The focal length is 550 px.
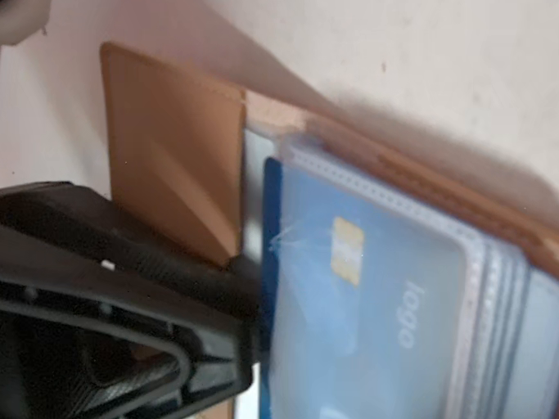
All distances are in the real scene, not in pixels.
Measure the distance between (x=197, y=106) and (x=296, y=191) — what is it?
1.97 inches

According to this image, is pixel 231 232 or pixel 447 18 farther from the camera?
pixel 231 232

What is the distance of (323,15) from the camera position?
0.370ft

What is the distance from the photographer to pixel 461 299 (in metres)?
0.09

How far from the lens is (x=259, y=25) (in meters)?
0.14

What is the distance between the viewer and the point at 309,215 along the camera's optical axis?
118 millimetres

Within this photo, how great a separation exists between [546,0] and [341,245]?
0.06 meters

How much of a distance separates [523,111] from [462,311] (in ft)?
0.11

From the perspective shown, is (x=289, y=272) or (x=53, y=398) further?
(x=53, y=398)

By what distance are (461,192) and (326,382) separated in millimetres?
55

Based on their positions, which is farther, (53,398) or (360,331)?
(53,398)

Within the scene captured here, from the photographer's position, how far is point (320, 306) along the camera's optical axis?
12.1cm

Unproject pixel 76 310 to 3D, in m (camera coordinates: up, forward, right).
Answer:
(-0.023, 0.148, -0.046)

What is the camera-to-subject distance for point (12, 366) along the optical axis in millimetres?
159

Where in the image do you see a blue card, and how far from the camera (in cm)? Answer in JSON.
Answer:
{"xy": [358, 343], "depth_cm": 11.2}

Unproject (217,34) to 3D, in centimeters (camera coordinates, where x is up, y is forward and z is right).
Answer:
(4.3, 15.3, -1.4)

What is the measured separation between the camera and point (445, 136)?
0.303ft

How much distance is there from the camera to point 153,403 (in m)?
0.15
